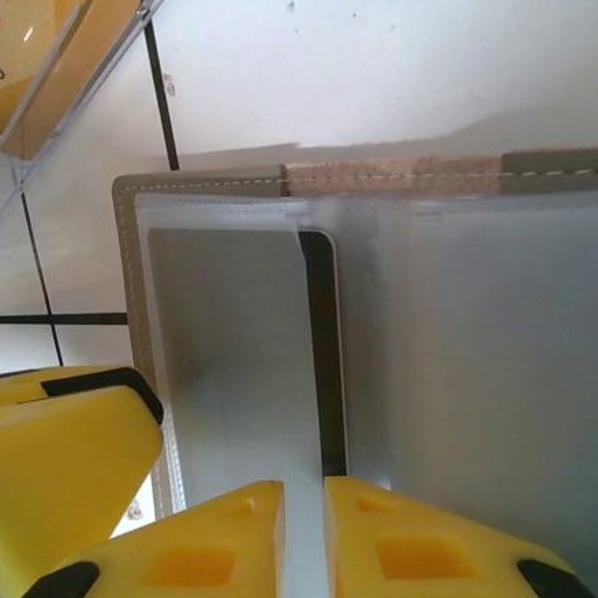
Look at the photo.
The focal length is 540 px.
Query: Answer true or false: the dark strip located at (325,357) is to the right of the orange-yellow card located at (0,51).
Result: True
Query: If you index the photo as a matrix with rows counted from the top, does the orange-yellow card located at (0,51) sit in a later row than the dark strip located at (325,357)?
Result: No
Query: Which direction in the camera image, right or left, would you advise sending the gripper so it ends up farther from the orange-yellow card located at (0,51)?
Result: Right
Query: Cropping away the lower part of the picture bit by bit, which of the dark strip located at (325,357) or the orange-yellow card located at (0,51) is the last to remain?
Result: The orange-yellow card
